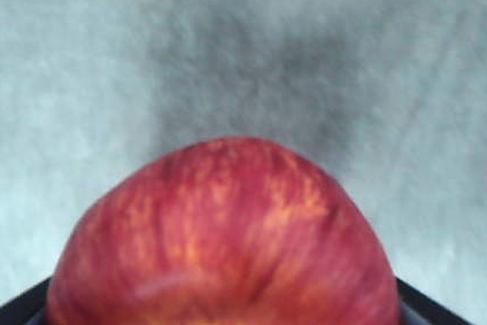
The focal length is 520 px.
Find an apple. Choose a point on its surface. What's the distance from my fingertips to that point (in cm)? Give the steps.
Where the fingertips would meet: pixel (225, 277), depth ≈ 13.4 cm
Apple: pixel (225, 281), depth ≈ 8.2 cm
Ahead = object depth - fingertip depth = 8.2 - 13.4 = -5.2 cm
Right of the fingertips ≈ 0.0 cm
Down from the fingertips ≈ -0.9 cm
Distance = sqrt(ahead^2 + right^2 + down^2) = sqrt((-5.2)^2 + 0.0^2 + (-0.9)^2) = 5.3 cm
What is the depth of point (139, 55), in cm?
14.4
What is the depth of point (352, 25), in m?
0.135
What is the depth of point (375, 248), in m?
0.093
